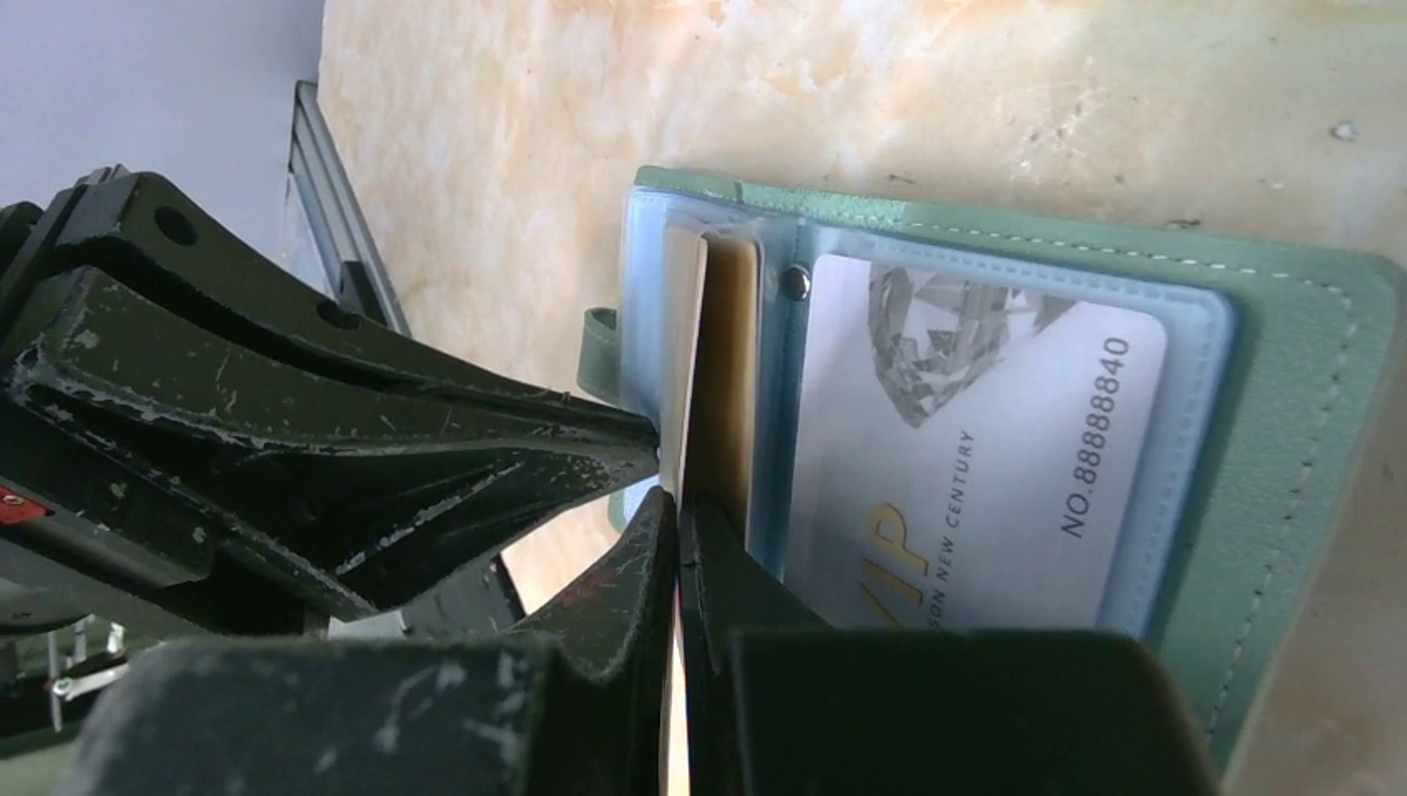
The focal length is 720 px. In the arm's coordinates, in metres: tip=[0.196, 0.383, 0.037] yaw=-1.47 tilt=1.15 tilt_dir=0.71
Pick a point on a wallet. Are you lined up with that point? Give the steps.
Wallet: pixel (1263, 319)
Spot straight below the gripper: (770, 491)
Gap right in the image ≈ 0.096 m
Gap up in the image ≈ 0.032 m
Image right, in the arm's axes = (cos(yaw), sin(yaw)) = (cos(-1.47), sin(-1.47)) = (0.101, -0.995)
Image up, in the arm's axes = (-sin(yaw), cos(yaw)) = (0.995, 0.101)
Move = gap right × image right + gap up × image up = 0.096 × (0.101, -0.995) + 0.032 × (0.995, 0.101) = (0.042, -0.092) m
Target = tip + move = (0.196, 0.383) + (0.042, -0.092) = (0.238, 0.291) m
Length of the move = √(0.042² + (-0.092)²) = 0.101 m
Lined up (within 0.02 m)? 0.101 ≥ 0.02, so no
